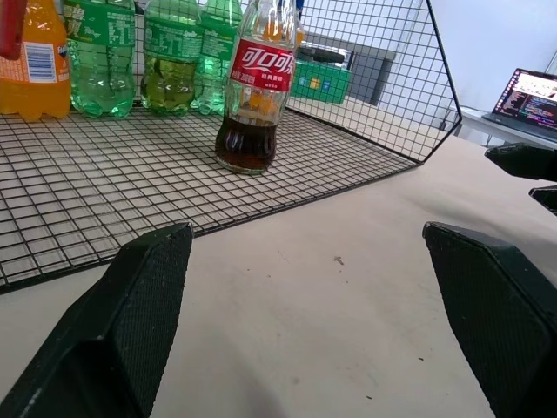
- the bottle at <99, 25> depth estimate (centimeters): 30.7
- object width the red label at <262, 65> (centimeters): 3.3
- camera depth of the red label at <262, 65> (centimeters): 27.8
